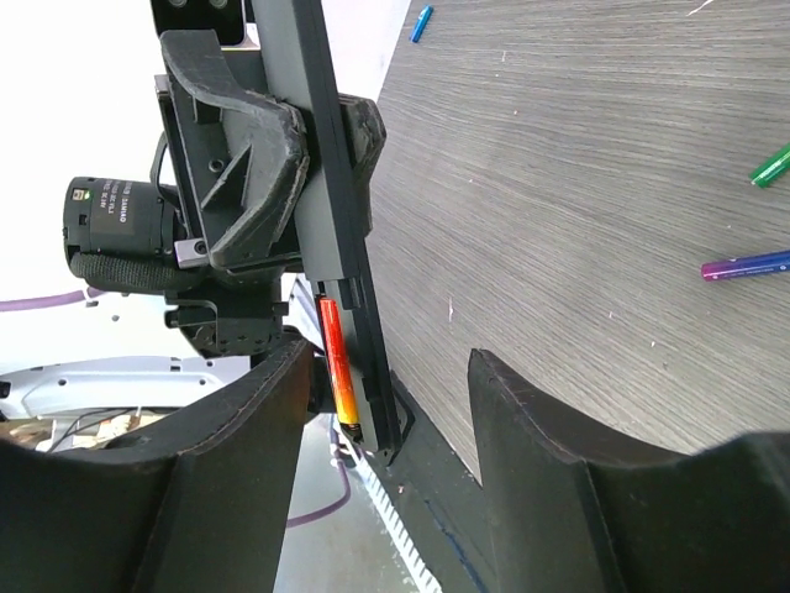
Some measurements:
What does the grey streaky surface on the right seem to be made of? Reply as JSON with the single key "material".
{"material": "wood or wood-effect laminate"}
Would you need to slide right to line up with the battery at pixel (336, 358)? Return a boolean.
False
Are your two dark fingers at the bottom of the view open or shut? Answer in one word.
Open
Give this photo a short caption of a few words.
Robot arm and scattered colourful cylinders
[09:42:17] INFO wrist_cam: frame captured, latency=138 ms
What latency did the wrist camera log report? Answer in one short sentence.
The logged latency was 138 ms.
